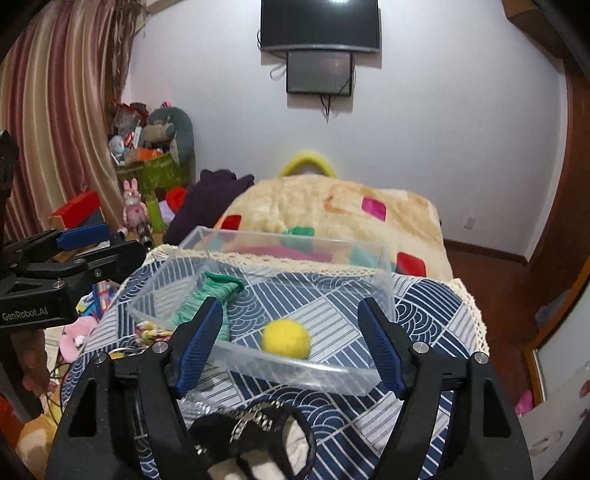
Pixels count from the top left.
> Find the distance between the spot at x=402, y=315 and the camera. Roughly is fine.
It's about 0.24 m away.
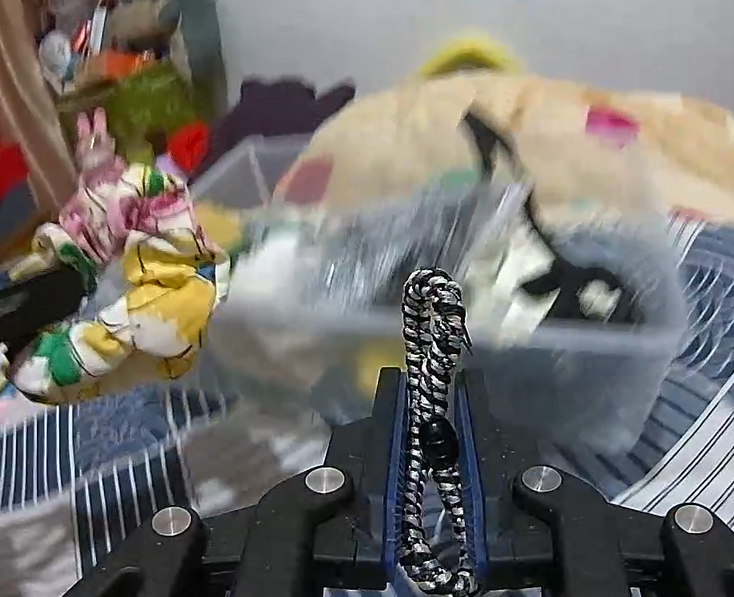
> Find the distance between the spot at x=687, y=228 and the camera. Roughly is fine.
It's about 0.25 m away.
